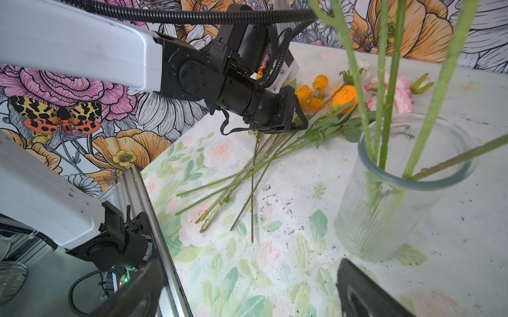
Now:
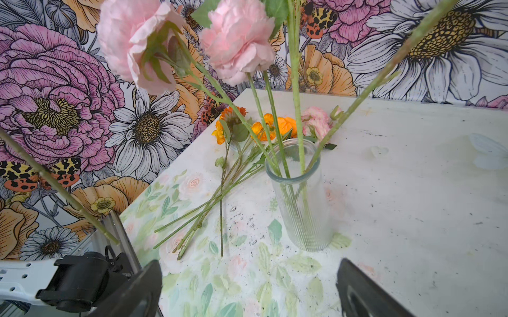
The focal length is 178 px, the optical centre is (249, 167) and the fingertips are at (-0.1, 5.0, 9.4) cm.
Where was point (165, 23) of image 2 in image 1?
out of view
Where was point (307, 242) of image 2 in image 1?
[369, 252]
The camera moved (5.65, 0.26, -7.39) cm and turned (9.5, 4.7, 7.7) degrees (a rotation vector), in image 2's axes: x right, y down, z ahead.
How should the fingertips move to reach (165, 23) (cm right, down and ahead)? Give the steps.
Same point in image 1: out of view, so can't triangulate
Estimated depth ≈ 15.1 cm
Right of the camera ≈ -7.1 cm
Down from the camera ≈ -11.5 cm
From the fingertips = (right, down, depth) − fingertips = (-7.1, -11.5, 15.1) − (-0.1, 5.0, 9.4) = (-7.0, -16.5, 5.7) cm
Between the fingers? no
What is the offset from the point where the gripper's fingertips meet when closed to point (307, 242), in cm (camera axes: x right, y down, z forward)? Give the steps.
Same point in image 1: (369, 252)
Lens distortion: small
With the camera's turn undone = (369, 252) rotated by (-9.5, -4.7, -7.7) degrees = (371, 268)
Parallax in x = 371 − 307 = 64 px
Pixels from centre = 371 − 249 = 122 px
Depth = (focal length × move right − pixels from centre × move ahead) / parallax = (178 × 5.65 − 122 × (-7.39)) / 64 = (1005.7 − (-901.58)) / 64 = 1907.28 / 64 = 29.8 cm
Right of the camera ≈ 9.9 cm
Down from the camera ≈ 11.8 cm
From the fingertips = (right, down, depth) − fingertips = (9.9, 11.8, 29.8) − (-0.1, 5.0, 9.4) = (10.0, 6.8, 20.4) cm
Between the fingers? no
